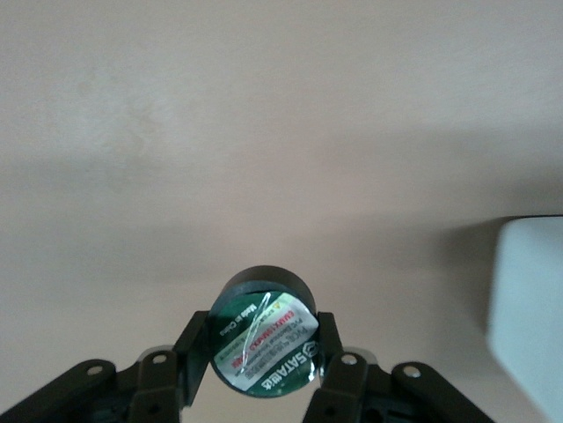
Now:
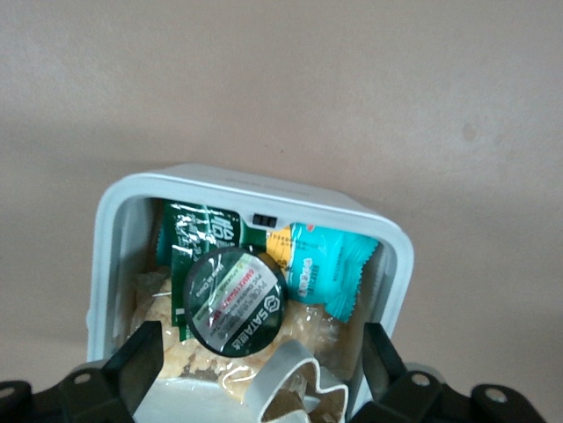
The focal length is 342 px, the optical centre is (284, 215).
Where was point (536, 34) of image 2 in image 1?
out of view
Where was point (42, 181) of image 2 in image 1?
[383, 257]
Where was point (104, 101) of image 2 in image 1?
[434, 182]
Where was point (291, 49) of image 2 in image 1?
out of view
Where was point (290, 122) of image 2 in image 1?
out of view
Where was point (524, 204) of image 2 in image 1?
out of view
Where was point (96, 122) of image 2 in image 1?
[427, 200]
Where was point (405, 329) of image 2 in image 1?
out of view
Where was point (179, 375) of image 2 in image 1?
out of view
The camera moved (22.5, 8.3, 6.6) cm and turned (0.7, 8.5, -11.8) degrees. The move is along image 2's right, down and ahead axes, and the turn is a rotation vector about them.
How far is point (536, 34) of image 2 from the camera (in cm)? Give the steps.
In image 1: out of view, so can't triangulate
Estimated depth ≈ 25.5 cm
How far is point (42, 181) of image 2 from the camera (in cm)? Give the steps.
In image 1: (383, 257)
Lens distortion: small
Without the rotation = (383, 257) rotated by (-0.7, -8.5, 11.8) degrees = (320, 274)
Shift in x = 320 − 42 = 278 px
Pixels from centre = 320 − 284 = 36 px
Depth = (focal length × move right − pixels from centre × move ahead) ÷ shift = (342 × 22.5 − 36 × 6.6) ÷ 278 = (7695 − 237.6) ÷ 278 = 7457.4 ÷ 278 = 26.8 cm
